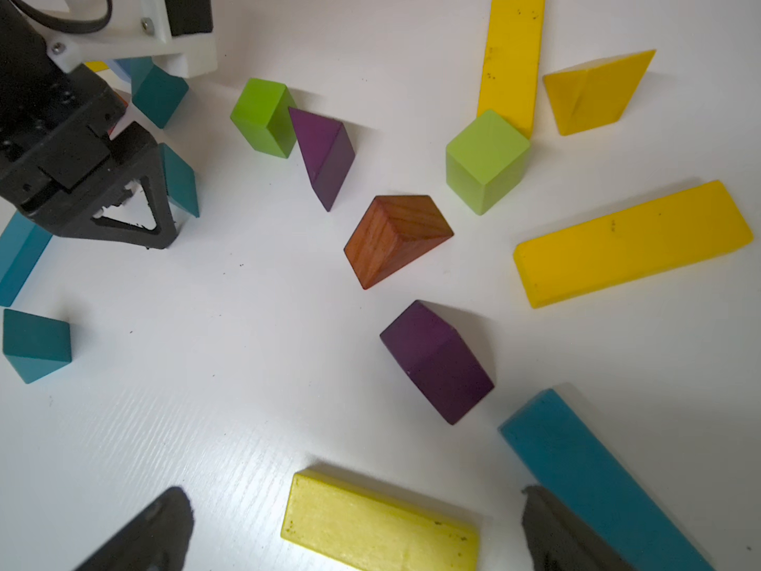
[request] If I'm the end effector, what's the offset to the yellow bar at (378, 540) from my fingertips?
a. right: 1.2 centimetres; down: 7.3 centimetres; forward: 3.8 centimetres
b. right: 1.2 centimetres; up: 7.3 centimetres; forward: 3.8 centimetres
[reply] a
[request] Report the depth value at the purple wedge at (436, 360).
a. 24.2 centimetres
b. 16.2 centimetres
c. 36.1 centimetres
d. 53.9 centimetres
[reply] b
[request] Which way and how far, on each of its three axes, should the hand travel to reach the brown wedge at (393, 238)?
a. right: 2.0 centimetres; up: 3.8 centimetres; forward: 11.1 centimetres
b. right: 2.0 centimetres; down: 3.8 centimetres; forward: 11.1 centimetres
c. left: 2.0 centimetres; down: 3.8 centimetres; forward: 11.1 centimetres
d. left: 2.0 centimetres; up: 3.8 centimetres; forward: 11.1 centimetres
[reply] a
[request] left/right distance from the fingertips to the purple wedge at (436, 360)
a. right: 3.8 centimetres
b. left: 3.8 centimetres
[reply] a
